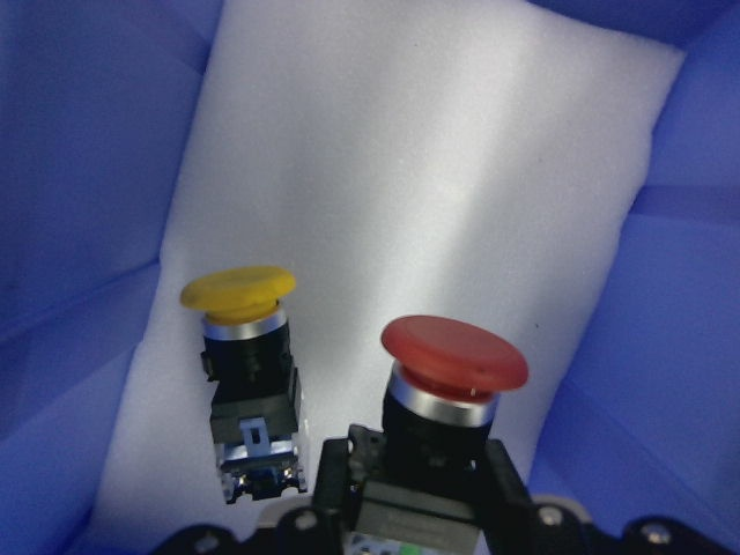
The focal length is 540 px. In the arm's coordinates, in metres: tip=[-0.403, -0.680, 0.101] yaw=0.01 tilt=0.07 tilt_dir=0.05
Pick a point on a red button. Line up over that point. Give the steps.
Red button: pixel (453, 359)
Going straight down, the gripper lands at: (411, 471)
Gap right in the image ≈ 0.009 m
Gap up in the image ≈ 0.038 m
Image right, in the arm's axes = (cos(yaw), sin(yaw)) = (cos(0.01), sin(0.01)) = (1.000, 0.010)
Image up, in the arm's axes = (-sin(yaw), cos(yaw)) = (-0.010, 1.000)
Move = gap right * image right + gap up * image up = 0.009 * (1.000, 0.010) + 0.038 * (-0.010, 1.000) = (0.009, 0.038) m
Target = tip + move = (-0.403, -0.680) + (0.009, 0.038) = (-0.394, -0.642) m
Length of the move = sqrt(0.009^2 + 0.038^2) = 0.039 m
Lined up already (within 0.02 m)? 0.039 >= 0.02, so no
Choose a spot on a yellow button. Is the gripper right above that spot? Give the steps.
Yellow button: pixel (237, 295)
Going straight down, the gripper lands at: (411, 471)
Gap right in the image ≈ -0.054 m
Gap up in the image ≈ 0.051 m
Image right, in the arm's axes = (cos(yaw), sin(yaw)) = (cos(0.01), sin(0.01)) = (1.000, 0.010)
Image up, in the arm's axes = (-sin(yaw), cos(yaw)) = (-0.010, 1.000)
Move = gap right * image right + gap up * image up = -0.054 * (1.000, 0.010) + 0.051 * (-0.010, 1.000) = (-0.055, 0.050) m
Target = tip + move = (-0.403, -0.680) + (-0.055, 0.050) = (-0.458, -0.630) m
Length of the move = sqrt((-0.055)^2 + 0.050^2) = 0.074 m
Lined up (within 0.02 m)? 0.074 >= 0.02, so no
